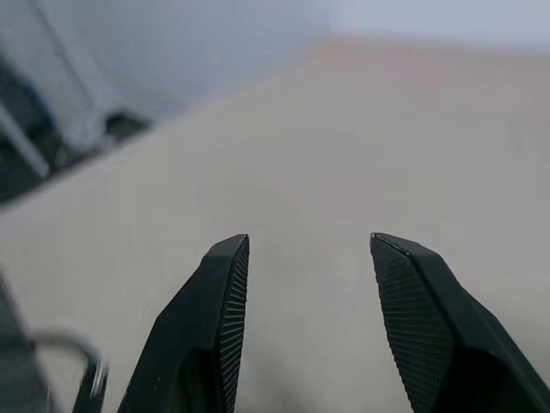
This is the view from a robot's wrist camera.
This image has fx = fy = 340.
Operator: How far off is the point at <394, 350> from the point at <207, 315>, in inches? Roughly is fine. Number only.
Robot: 2
Operator: What distance separates the point at <394, 350> from the camera, in inches? Roughly is fine. Number only.
Robot: 3
Operator: Depth to the point at <385, 292>, please. Give it in inches. Roughly is fine. Number only.
Robot: 4
Operator: Can you see whether the point at <211, 298> or the point at <386, 253> is farther from the camera?
Robot: point at <386, 253>
Operator: How far back from the lens is the point at <406, 255>, in inches? Roughly is fine. Number only.
Robot: 3
Operator: Work out how far the point at <231, 259> is from the camera's viewpoint. Give it in inches. Roughly is fine. Number only.
Robot: 3
Operator: Let me check the distance from the point at <211, 298> to the point at <386, 253>. Give it in inches. Roughly is fine. Number only.
Robot: 2
